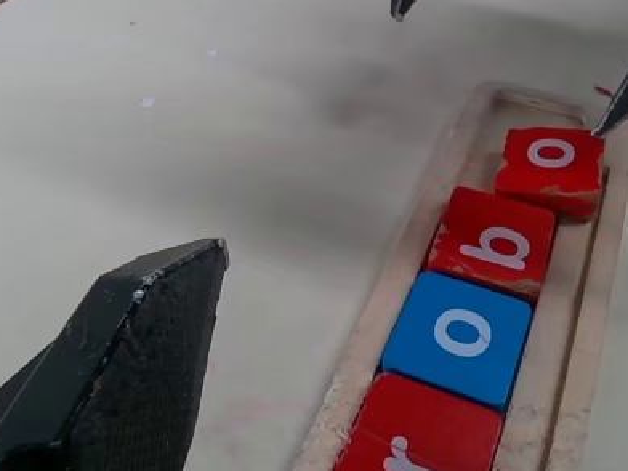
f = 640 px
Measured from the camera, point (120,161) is 8.3 inches away.
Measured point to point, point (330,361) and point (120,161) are 3.9 inches apart.
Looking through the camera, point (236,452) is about 5.8 inches away.
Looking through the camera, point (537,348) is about 6.0 inches away.
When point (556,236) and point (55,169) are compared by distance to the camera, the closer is point (556,236).
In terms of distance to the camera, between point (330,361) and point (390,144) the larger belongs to point (390,144).
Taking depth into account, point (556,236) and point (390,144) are 2.5 inches apart.
